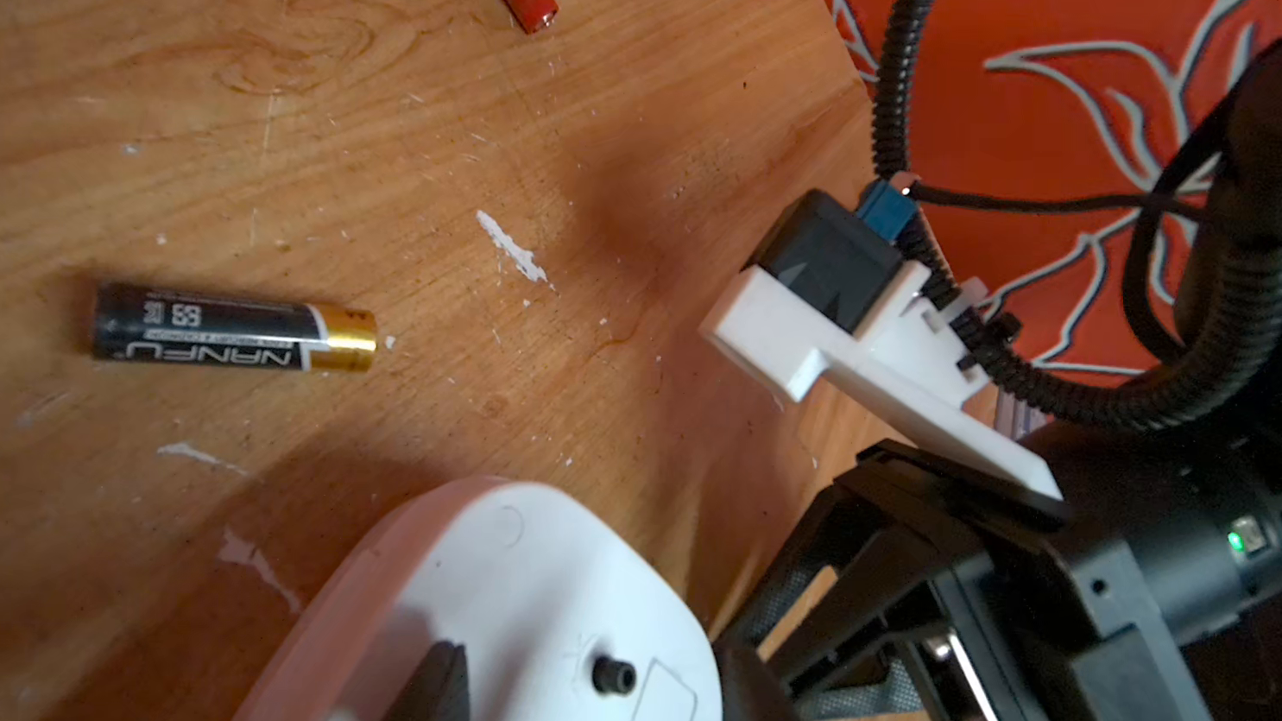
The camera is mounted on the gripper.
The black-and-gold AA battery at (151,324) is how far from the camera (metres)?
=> 0.105 m.
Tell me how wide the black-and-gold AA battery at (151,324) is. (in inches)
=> 0.5 in.
